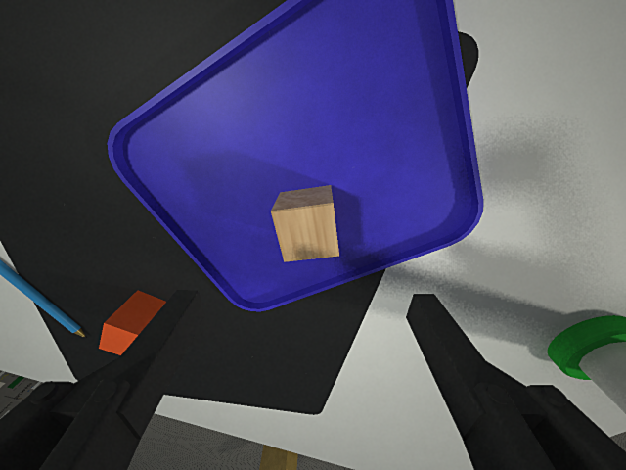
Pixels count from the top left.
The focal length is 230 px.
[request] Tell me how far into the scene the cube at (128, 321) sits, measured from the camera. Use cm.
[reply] about 22.3 centimetres
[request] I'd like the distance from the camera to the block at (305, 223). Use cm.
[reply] about 15.5 centimetres
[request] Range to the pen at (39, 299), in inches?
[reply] about 10.0 inches
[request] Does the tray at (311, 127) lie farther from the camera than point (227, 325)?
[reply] no
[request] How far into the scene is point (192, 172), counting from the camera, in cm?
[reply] about 18.3 centimetres
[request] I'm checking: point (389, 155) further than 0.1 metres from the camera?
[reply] yes
